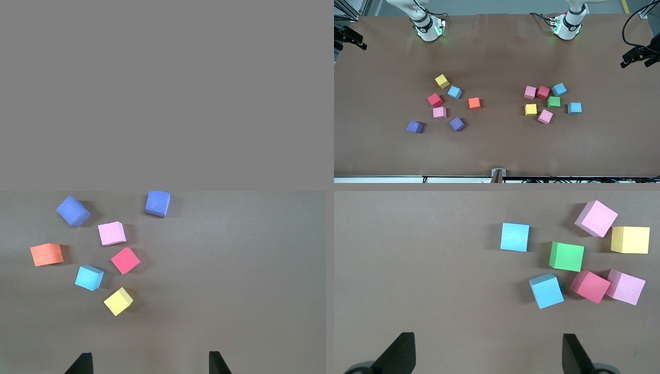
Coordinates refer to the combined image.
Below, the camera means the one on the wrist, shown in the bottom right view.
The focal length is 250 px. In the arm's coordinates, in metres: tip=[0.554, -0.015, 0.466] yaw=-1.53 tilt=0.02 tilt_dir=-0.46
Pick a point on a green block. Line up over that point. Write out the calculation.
Green block: at (567, 257)
Where the gripper would land: (498, 265)
Gap right in the picture ~ 0.160 m
Gap up in the picture ~ 0.022 m
Picture right, in the arm's axes = (cos(yaw), sin(yaw)) = (cos(-1.53), sin(-1.53)) = (0.041, -0.999)
Picture up, in the arm's axes = (-sin(yaw), cos(yaw)) = (0.999, 0.041)
Move = gap right * picture right + gap up * picture up = 0.160 * (0.041, -0.999) + 0.022 * (0.999, 0.041) = (0.029, -0.159) m
New position = tip + move = (0.554, -0.015) + (0.029, -0.159) = (0.583, -0.174) m
Distance to move = sqrt(0.029**2 + (-0.159)**2) = 0.162 m
Already lined up (within 0.02 m)? 0.162 >= 0.02, so no
